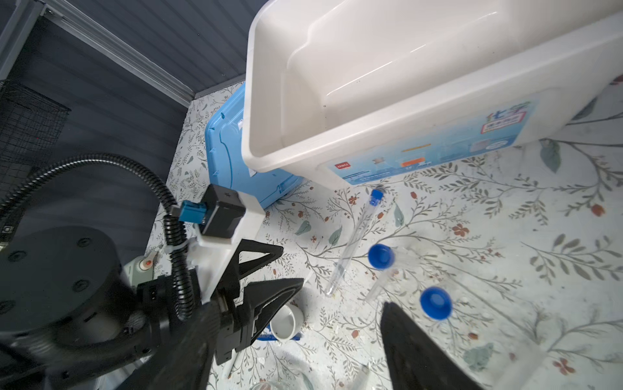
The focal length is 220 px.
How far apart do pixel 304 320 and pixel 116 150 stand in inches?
27.16

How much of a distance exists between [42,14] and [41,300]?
2.475ft

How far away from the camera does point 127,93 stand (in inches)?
25.96

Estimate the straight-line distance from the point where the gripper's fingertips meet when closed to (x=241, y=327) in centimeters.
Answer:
12.9

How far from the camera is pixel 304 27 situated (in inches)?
12.42

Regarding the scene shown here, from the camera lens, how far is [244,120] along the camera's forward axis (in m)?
0.254

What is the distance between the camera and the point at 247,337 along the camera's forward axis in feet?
0.669

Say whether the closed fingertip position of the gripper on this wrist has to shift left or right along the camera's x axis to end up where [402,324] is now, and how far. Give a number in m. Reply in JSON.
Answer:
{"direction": "right", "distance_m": 0.039}

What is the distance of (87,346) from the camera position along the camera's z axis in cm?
13.2

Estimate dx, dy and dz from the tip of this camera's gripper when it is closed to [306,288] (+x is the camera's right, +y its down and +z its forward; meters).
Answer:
(0.011, 0.094, 0.249)

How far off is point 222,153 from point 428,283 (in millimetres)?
497

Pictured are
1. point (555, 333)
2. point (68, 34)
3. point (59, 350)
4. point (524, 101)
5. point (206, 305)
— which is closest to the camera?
point (206, 305)

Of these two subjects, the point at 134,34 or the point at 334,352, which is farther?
the point at 134,34

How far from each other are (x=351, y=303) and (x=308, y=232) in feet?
0.389

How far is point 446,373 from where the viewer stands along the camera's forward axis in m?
0.059

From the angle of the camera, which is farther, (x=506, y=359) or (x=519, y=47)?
(x=519, y=47)

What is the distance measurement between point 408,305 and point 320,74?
350mm

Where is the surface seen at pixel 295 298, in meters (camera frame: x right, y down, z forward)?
(-0.008, 0.162, 0.350)

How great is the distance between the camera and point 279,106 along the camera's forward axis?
0.301 meters

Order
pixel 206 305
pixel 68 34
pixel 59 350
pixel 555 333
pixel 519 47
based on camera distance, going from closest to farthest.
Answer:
pixel 206 305
pixel 59 350
pixel 555 333
pixel 519 47
pixel 68 34

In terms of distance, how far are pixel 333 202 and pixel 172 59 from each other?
65.7cm

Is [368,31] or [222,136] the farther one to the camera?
[222,136]

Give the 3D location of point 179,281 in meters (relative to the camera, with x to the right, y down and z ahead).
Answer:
(-0.092, 0.065, 0.167)

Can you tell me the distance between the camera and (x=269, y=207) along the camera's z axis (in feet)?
1.412

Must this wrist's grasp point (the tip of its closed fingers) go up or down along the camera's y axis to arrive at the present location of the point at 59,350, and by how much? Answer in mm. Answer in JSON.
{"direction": "down", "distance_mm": 32}

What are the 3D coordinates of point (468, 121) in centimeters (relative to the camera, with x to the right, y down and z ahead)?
(14.4, -5.4, 18.6)

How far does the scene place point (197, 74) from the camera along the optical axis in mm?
697
